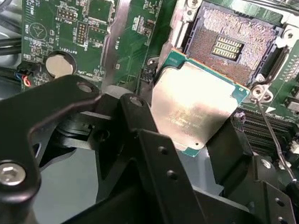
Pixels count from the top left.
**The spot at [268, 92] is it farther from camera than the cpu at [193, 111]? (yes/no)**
yes

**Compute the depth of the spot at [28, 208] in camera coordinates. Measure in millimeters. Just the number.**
66

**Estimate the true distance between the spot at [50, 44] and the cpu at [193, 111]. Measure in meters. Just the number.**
0.124

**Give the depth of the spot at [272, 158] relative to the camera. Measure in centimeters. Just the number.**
25.3

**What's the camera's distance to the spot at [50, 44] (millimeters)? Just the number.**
211

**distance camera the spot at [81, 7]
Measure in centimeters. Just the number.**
19.4

